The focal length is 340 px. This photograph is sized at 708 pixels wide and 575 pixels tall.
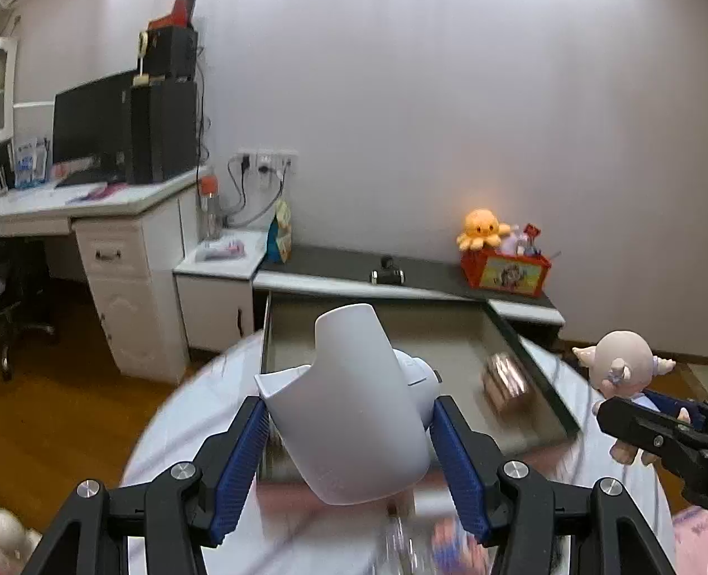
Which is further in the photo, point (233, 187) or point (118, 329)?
point (233, 187)

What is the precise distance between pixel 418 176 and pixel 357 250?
40.4 cm

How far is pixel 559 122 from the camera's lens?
1141mm

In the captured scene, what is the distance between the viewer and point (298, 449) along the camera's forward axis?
94mm

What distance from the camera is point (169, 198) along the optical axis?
1.030 meters

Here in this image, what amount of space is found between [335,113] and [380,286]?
0.683 m

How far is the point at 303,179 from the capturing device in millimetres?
1323

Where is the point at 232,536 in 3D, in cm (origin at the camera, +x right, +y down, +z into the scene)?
(-8.8, 17.9, 18.9)

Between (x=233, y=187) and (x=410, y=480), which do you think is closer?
(x=410, y=480)

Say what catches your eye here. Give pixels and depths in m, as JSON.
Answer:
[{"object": "open grey drawer", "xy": [448, 342], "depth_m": 0.429}, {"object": "desk", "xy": [92, 208], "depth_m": 0.816}, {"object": "pink-brown box", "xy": [507, 382], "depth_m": 0.318}, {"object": "orange toy box", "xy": [504, 270], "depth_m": 1.240}, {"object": "low dark cabinet", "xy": [409, 274], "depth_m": 1.306}]

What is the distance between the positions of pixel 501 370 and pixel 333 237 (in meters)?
1.166

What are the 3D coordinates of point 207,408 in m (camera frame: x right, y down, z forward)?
(-0.141, 0.115, 0.294)

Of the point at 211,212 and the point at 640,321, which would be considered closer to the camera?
the point at 211,212

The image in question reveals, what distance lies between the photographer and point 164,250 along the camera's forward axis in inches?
40.37

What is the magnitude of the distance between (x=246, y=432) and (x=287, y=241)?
1254 mm

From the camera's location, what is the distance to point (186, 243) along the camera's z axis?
1.175m

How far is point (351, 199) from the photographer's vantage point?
135.6cm

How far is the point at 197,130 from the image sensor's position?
3.977ft
